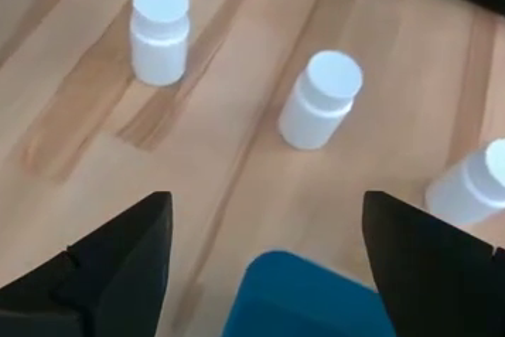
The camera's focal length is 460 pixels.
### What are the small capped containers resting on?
They are resting on a wooden surface.

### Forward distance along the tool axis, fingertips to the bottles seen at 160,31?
roughly 20.1 centimetres

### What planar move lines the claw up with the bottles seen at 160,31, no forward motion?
left 5.8 centimetres, up 1.6 centimetres

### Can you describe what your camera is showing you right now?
I'm looking down at a wooden surface with light and darker brown grain, where three small white bottles with white caps stand apart from each other. A blue object with a rounded corner is partly visible at the bottom of the view. The two dark fingers of my gripper reach in from the left and right sides.

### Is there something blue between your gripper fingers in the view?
Yes, there is.

